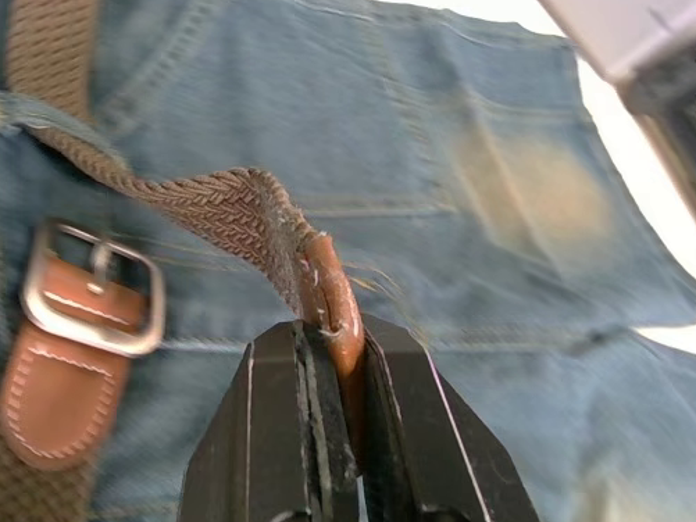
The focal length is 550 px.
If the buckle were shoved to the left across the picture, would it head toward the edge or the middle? The edge
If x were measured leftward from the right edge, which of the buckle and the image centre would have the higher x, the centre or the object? The object
